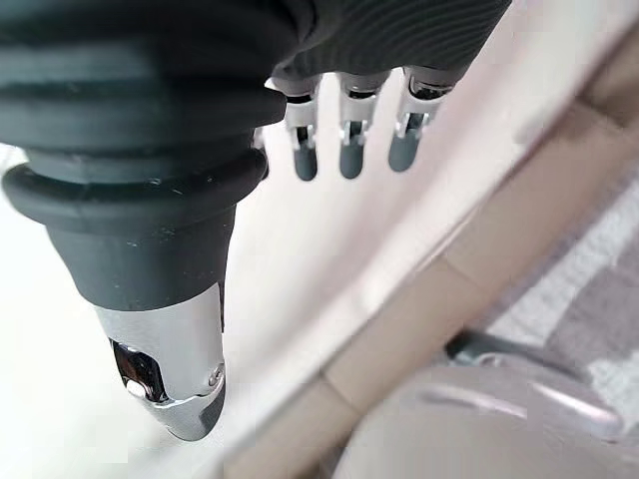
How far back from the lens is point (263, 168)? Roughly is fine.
0.07m
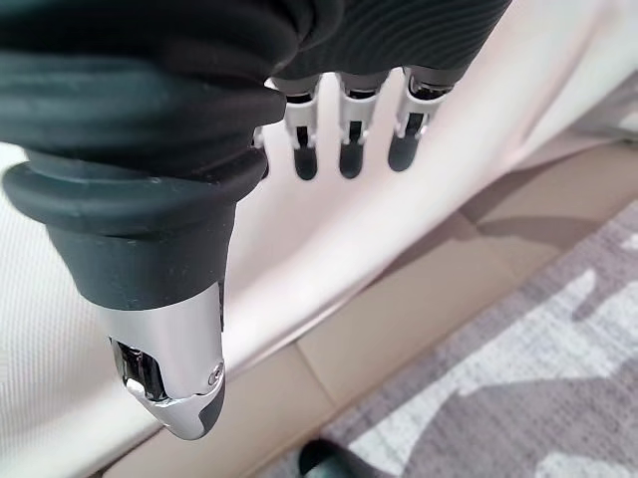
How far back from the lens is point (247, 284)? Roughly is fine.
0.25m
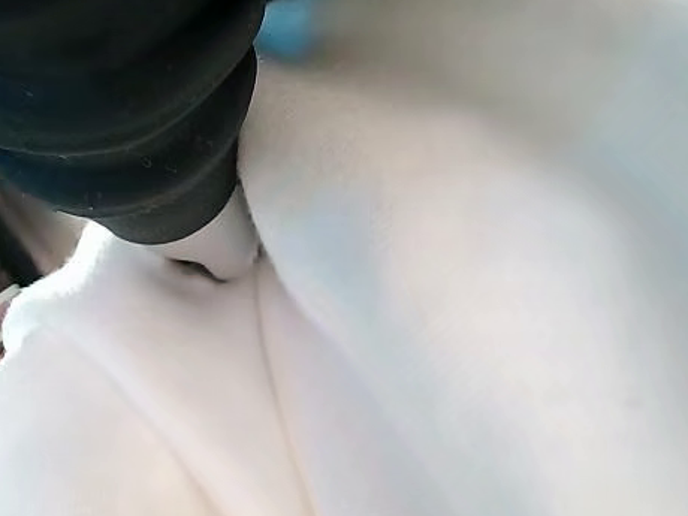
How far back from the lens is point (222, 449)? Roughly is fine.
0.08m
